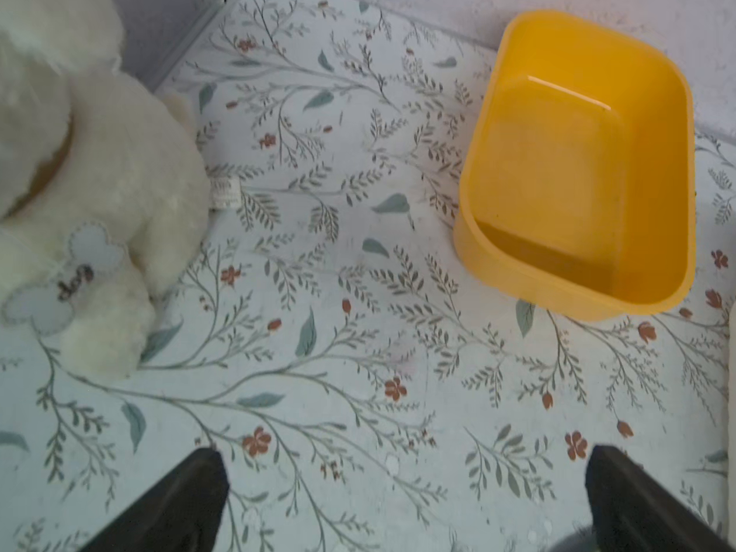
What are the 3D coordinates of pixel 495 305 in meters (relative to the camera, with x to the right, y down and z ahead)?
(0.095, 0.020, 0.287)

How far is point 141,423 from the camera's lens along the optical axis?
26.1 centimetres

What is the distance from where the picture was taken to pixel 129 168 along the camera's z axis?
0.726 ft

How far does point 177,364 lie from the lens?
0.893 ft

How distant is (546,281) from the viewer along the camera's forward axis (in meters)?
0.23

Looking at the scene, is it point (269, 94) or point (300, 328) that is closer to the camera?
point (300, 328)

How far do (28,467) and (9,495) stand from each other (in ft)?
0.04

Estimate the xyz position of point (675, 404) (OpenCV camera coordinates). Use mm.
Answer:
(218, 86, 260)

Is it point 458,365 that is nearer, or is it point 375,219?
point 458,365

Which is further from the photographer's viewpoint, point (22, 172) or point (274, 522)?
point (274, 522)

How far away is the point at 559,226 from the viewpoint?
12.04 inches

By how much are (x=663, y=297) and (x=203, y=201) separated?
1.030 feet

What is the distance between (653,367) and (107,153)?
0.36 m

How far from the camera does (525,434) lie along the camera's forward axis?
0.26m

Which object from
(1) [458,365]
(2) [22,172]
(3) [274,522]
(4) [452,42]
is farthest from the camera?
(4) [452,42]

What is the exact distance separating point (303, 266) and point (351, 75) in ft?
0.59

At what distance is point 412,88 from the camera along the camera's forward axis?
35.3 cm

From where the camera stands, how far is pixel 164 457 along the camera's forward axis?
10.02 inches

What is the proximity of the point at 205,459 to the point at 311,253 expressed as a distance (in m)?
0.21

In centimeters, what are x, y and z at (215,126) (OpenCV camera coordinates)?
(-12.3, -11.6, 33.5)

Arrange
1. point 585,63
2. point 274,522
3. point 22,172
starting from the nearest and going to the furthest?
point 22,172 → point 274,522 → point 585,63

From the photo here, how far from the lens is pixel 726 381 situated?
26.6cm

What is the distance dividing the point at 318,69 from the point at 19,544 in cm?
35.9
